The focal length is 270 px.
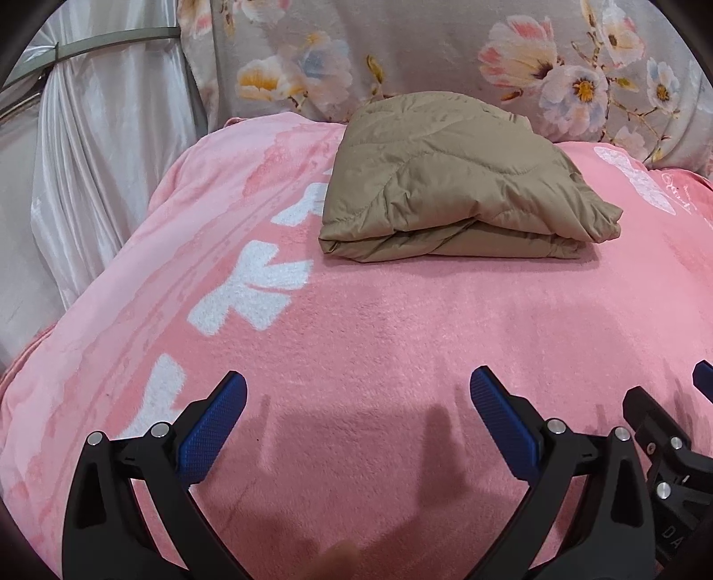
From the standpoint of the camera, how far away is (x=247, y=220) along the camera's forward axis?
1.099 feet

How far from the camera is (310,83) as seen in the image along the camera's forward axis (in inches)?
19.86

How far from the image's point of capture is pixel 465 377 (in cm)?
13.9

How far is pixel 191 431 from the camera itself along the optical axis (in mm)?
64

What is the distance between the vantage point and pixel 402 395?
13.9cm

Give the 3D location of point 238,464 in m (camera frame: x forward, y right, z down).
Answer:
(0.118, -0.065, 0.096)

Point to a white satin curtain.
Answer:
[98,156]

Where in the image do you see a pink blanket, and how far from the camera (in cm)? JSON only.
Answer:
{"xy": [379, 321], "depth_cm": 17.9}

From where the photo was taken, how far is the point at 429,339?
0.163m

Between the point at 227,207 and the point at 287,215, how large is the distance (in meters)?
0.150

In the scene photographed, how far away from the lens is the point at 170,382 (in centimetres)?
15.9

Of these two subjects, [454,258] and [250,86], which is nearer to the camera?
[454,258]

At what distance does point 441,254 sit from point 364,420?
140mm

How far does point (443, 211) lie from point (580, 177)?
15.8 cm

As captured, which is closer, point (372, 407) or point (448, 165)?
point (372, 407)

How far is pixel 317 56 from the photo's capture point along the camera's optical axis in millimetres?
440

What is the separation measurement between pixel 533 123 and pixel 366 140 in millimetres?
500

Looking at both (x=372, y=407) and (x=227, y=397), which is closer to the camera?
(x=227, y=397)

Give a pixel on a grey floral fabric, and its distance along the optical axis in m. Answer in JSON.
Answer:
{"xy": [424, 58], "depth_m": 0.396}

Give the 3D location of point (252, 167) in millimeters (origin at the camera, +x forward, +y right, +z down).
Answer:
(428, -184, -215)

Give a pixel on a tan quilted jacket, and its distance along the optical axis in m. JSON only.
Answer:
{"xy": [450, 179], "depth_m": 0.171}
